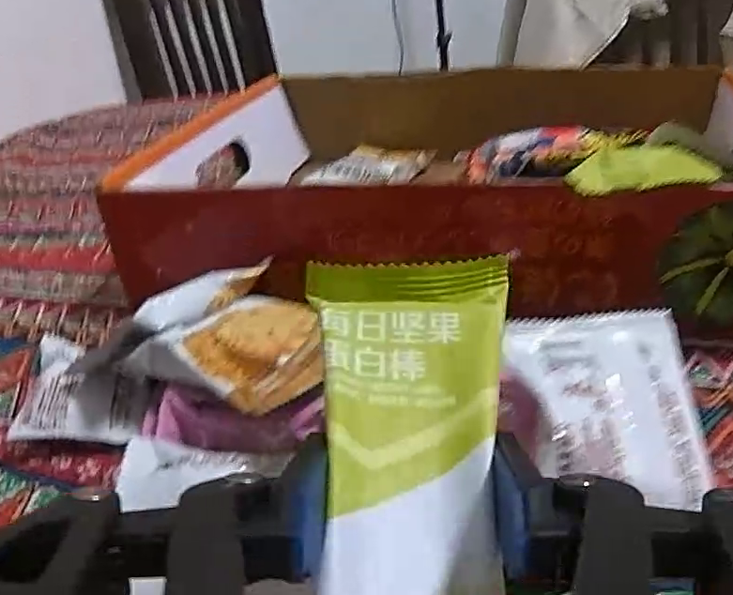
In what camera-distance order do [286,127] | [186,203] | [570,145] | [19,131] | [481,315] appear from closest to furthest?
[481,315]
[186,203]
[570,145]
[286,127]
[19,131]

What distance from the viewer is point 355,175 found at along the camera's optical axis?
0.44 meters

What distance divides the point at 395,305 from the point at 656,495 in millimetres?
89

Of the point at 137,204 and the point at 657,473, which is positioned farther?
the point at 137,204

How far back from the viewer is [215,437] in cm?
23.2

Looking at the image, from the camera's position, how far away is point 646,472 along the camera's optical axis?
0.18 meters

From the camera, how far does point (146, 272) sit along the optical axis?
0.34 m

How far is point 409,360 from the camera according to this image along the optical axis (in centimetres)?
15.4

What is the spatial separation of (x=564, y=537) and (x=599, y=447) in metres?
0.10

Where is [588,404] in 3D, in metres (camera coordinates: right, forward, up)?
(0.065, 0.195, -0.032)

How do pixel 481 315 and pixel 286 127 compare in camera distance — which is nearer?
pixel 481 315

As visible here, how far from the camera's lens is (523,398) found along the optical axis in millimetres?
203

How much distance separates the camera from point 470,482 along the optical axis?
13.1 cm

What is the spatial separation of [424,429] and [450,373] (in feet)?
0.05

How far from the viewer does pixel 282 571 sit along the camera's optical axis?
0.306 feet

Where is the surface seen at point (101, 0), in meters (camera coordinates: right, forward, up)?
(-0.396, 0.912, 0.433)

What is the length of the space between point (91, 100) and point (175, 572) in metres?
0.98

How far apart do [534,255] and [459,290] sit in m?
0.11

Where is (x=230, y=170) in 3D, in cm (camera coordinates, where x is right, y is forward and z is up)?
(-9.1, 45.2, 8.4)

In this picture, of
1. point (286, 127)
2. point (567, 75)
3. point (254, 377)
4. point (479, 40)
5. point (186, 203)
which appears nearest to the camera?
point (254, 377)

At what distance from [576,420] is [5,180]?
0.62 m

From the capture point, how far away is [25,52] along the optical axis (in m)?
0.80

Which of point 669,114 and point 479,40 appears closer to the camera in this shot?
point 669,114
